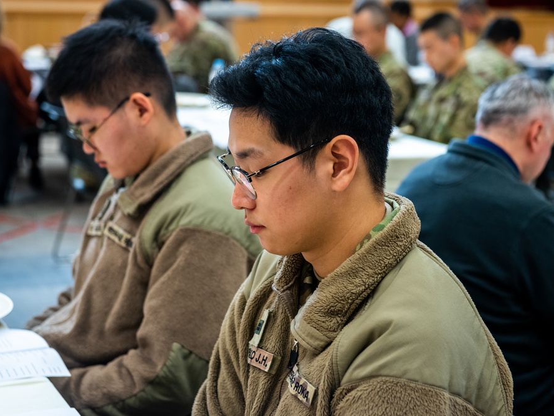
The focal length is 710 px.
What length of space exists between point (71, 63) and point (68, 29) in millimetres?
7481

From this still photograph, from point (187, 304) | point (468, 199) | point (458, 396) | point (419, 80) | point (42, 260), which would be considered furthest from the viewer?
point (419, 80)

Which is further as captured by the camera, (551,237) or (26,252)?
(26,252)

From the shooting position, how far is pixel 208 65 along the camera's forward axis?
5.24m

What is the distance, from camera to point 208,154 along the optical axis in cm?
166

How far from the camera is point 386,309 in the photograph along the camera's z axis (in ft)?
2.99

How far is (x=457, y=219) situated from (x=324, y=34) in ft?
2.79

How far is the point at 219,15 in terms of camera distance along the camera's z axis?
23.1 feet

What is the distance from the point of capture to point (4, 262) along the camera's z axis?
154 inches

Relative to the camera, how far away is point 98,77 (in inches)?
63.9

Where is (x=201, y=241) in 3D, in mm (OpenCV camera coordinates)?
(-157, 69, 1472)

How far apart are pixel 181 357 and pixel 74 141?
9.17 ft

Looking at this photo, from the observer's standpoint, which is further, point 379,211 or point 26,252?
point 26,252

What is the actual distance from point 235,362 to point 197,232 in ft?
1.22

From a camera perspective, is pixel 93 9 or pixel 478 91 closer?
pixel 478 91

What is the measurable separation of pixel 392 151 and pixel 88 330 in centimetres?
182

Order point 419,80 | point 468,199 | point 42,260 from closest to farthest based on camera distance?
point 468,199
point 42,260
point 419,80

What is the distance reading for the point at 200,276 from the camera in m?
1.45

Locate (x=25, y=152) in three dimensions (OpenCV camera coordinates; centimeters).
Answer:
(-235, -52, 662)

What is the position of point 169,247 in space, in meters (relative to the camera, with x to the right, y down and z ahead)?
(-0.22, 0.08, 1.47)

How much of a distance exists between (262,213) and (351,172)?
0.47ft

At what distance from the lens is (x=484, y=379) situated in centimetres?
94

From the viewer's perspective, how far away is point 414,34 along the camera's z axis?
25.9ft
